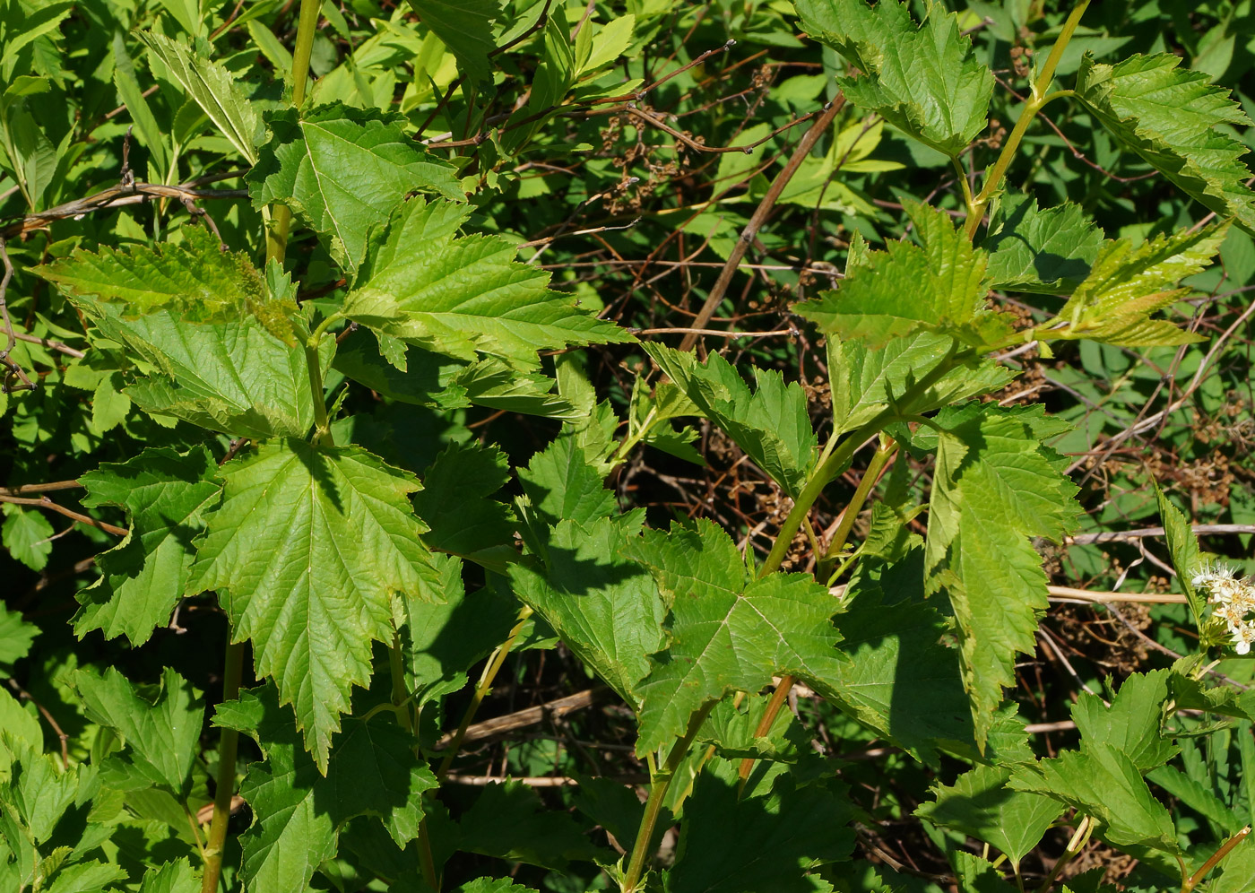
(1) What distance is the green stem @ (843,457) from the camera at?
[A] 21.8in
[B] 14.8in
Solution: [B]
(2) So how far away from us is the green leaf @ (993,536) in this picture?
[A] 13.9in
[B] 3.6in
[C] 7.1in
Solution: [A]
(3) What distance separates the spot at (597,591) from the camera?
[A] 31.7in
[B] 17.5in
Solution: [B]
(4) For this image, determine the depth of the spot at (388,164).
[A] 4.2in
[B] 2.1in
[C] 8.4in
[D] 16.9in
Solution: [D]
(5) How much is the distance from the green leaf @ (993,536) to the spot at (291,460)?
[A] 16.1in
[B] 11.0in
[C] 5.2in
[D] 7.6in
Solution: [D]
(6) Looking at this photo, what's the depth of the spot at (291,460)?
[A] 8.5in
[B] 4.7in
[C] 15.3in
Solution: [C]
